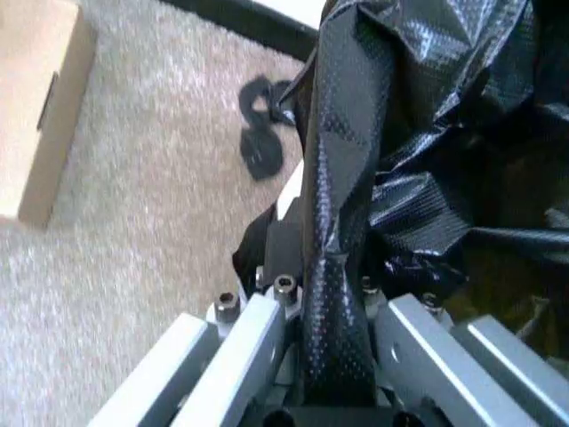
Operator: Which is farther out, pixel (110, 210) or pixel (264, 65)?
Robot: Pixel (264, 65)
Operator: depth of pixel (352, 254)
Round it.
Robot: Approx. 0.09 m
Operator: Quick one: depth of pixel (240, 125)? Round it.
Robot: Approx. 0.41 m
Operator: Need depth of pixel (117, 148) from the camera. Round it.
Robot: Approx. 0.35 m
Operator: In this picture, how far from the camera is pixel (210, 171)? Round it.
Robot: Approx. 0.38 m
